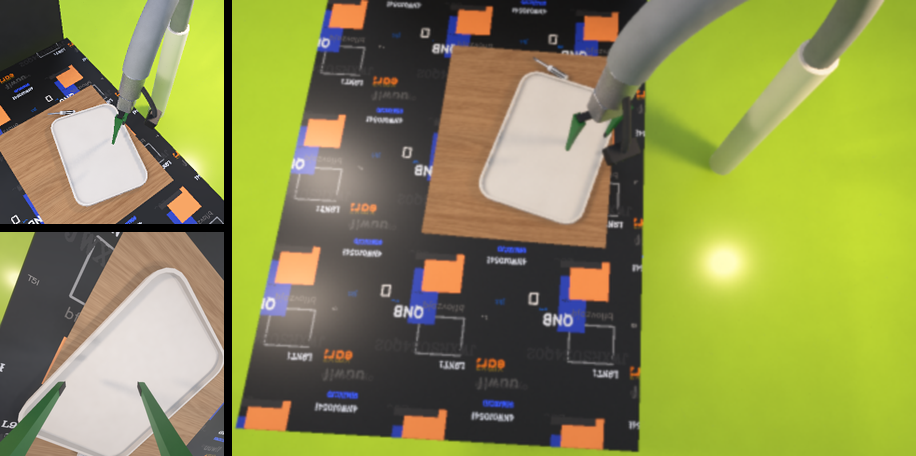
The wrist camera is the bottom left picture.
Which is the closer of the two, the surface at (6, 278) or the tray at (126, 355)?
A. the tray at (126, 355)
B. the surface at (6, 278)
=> A.
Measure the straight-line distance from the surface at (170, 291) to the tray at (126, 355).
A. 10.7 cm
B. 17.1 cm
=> A.
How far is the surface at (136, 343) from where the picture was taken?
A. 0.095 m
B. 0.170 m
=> B.
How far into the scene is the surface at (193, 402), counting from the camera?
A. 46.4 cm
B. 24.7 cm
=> B.
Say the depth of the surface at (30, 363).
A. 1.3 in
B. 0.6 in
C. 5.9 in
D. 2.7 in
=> C.
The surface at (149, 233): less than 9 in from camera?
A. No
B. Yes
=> B.
